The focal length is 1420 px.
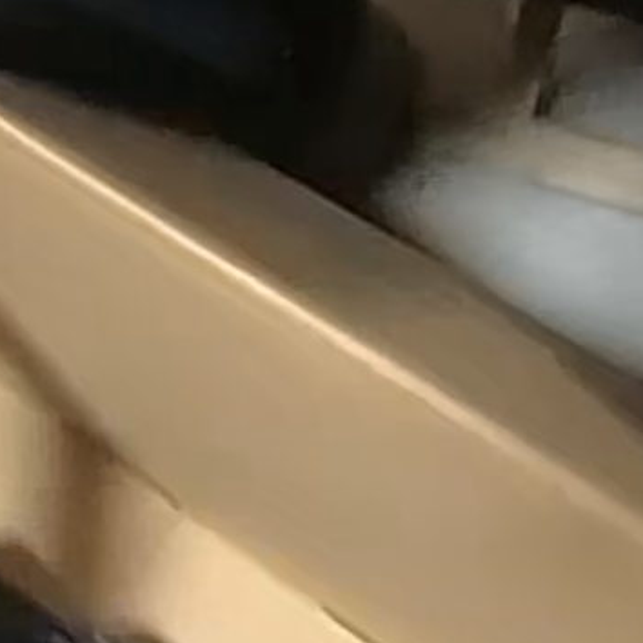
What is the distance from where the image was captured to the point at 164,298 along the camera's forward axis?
51.4 cm

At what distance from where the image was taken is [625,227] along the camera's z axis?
2.591 feet

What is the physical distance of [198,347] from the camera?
1.747 feet

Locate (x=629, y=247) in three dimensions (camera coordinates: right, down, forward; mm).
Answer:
(168, -40, 788)

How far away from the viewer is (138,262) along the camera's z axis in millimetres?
499

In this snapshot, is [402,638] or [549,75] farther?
[549,75]

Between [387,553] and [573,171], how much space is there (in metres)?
0.28

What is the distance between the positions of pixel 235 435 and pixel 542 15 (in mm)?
307

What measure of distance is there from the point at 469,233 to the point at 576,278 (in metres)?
0.06

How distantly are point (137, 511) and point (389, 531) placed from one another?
168 mm

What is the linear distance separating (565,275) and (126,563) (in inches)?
11.30

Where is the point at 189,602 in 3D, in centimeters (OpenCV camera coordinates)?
(-6.5, 13.9, 69.6)

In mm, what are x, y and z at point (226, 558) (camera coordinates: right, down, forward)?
(-48, 119, 708)

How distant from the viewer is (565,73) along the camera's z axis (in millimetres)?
791

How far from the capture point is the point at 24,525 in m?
0.72

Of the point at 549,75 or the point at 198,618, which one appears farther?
the point at 549,75

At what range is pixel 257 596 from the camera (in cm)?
69.8

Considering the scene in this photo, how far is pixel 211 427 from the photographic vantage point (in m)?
0.57

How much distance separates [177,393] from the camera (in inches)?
21.77

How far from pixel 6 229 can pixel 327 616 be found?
294mm
